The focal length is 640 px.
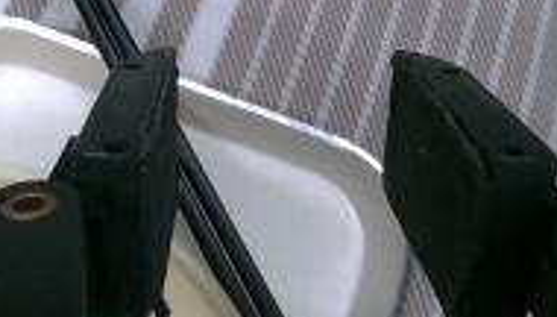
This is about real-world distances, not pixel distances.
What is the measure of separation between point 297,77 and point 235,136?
0.03 metres

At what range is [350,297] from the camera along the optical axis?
0.20 metres

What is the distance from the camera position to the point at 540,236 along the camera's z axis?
0.256 feet

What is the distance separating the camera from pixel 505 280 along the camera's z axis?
0.08 metres

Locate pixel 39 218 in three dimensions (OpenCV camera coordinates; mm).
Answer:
(-26, 6, 68)

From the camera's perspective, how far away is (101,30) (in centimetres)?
19.0

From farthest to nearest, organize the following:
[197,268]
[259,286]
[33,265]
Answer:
[259,286] > [197,268] > [33,265]

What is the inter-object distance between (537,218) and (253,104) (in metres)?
0.13

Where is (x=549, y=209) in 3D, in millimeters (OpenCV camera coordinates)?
(31, 6, 76)

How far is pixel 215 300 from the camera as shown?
120 mm

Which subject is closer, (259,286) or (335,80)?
(259,286)

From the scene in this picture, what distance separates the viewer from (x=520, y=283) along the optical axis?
81 mm

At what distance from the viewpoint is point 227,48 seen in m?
0.20

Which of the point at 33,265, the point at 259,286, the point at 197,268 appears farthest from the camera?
the point at 259,286

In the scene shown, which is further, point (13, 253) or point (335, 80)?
point (335, 80)

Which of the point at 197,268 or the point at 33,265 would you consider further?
the point at 197,268

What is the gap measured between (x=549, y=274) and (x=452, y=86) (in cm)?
2.8

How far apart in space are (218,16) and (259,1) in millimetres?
15

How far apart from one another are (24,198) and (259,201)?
12.7cm

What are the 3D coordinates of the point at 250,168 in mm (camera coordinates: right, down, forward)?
(-9, 3, 196)

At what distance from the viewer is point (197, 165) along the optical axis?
19.0cm

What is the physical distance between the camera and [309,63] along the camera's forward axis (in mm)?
206

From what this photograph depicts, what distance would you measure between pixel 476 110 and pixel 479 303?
24 mm
